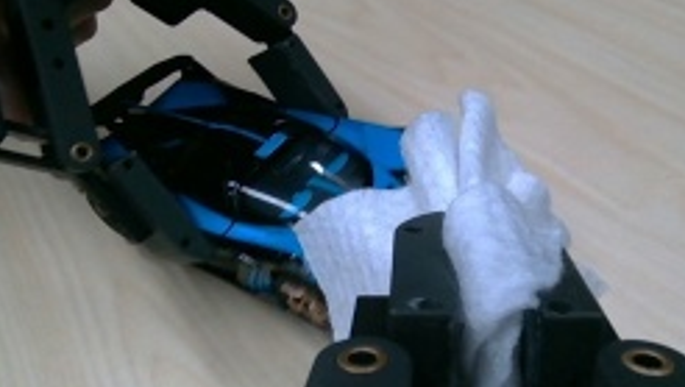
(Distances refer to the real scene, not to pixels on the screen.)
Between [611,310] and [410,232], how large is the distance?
0.12 m

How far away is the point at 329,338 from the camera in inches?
7.68

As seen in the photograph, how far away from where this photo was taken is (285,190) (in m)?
0.19

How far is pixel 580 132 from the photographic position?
246mm

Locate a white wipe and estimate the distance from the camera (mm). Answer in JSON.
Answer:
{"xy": [474, 210], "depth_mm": 94}

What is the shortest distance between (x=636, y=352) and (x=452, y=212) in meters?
0.04

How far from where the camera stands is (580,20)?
30.9cm

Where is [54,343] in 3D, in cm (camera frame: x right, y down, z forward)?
(-9.7, 5.1, 21.4)

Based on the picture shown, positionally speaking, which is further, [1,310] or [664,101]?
[664,101]

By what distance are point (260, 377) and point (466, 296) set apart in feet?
0.40

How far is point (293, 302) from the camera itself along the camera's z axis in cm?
19.3

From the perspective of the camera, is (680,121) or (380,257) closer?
(380,257)

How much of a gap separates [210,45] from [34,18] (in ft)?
0.61

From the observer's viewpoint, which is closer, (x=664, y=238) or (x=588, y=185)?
(x=664, y=238)

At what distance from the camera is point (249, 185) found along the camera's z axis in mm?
190

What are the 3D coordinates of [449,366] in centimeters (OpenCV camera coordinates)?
(1.3, 2.1, 7.4)

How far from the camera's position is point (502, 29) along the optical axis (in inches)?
12.42

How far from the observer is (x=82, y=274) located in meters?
0.24
